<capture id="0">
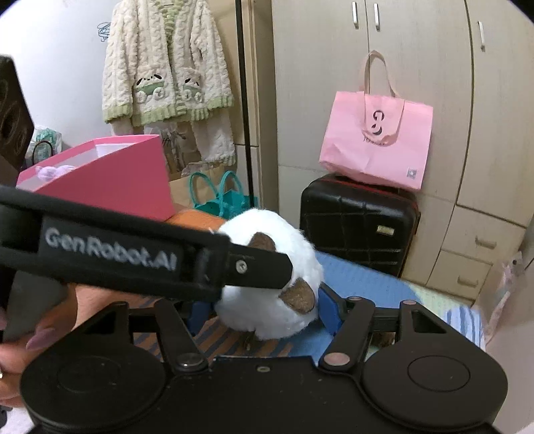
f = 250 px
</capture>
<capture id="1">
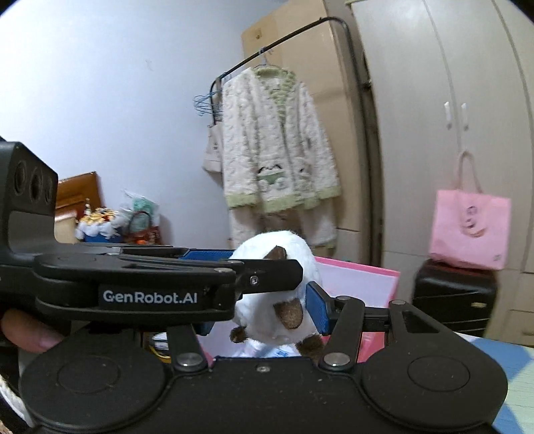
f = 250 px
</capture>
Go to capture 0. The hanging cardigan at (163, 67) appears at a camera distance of 75.5 centimetres.
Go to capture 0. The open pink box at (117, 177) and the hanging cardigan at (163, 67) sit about 81.7 centimetres from each other.
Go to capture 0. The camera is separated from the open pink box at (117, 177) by 22.8 centimetres.
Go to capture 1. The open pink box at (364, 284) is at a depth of 40.8 centimetres.
